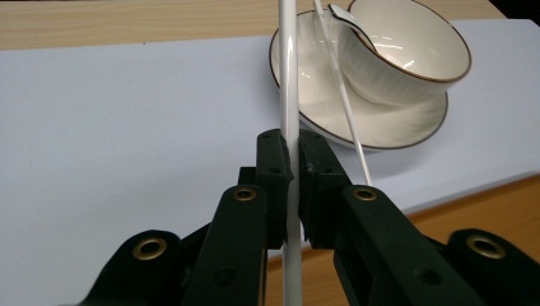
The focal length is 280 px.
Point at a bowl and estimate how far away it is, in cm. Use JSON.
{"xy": [400, 74], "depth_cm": 21.3}
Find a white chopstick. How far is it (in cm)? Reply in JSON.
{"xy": [352, 125], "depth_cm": 22.6}
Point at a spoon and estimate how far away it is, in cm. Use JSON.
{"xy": [341, 15], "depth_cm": 20.3}
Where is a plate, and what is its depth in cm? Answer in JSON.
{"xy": [394, 128], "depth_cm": 26.9}
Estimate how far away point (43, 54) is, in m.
0.242
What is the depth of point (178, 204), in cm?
20.1
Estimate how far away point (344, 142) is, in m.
0.225
